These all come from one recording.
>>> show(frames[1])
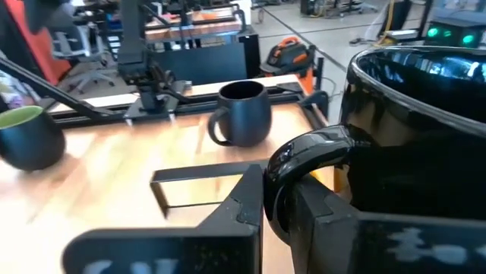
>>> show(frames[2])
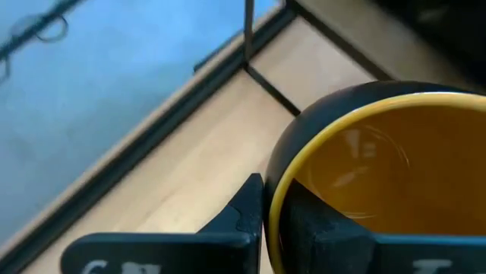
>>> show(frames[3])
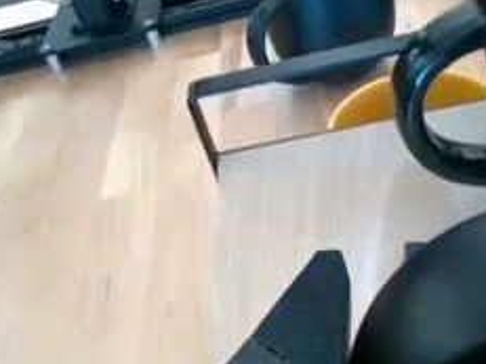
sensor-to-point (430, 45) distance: 0.18 m
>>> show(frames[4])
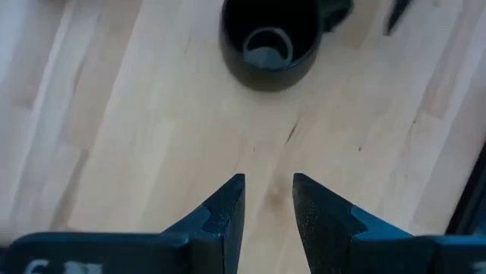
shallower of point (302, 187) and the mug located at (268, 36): Point (302, 187)
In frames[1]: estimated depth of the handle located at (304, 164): 0.09 m
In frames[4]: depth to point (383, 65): 0.30 m
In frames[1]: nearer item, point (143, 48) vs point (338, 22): Point (143, 48)
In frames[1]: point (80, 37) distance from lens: 3.01 m
